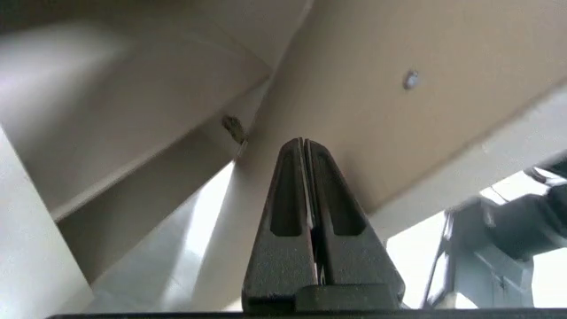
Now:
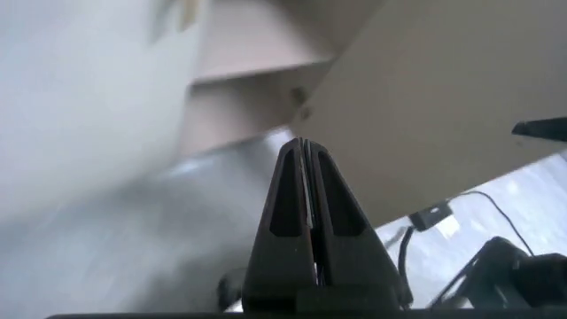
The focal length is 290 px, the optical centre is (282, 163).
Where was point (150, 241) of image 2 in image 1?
out of view
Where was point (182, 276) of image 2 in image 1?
out of view
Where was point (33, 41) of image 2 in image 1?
out of view
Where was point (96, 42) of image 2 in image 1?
out of view
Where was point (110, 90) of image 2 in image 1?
out of view
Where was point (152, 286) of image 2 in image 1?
out of view
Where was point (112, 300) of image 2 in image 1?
out of view
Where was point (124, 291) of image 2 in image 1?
out of view
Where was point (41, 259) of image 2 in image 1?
out of view
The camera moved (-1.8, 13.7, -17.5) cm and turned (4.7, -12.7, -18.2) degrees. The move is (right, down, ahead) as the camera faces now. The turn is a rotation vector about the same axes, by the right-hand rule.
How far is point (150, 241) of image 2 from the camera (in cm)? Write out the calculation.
In image 1: out of view, so can't triangulate
Depth: about 71.0 cm
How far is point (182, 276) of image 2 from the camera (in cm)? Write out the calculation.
In image 1: out of view, so can't triangulate
Depth: about 71.4 cm
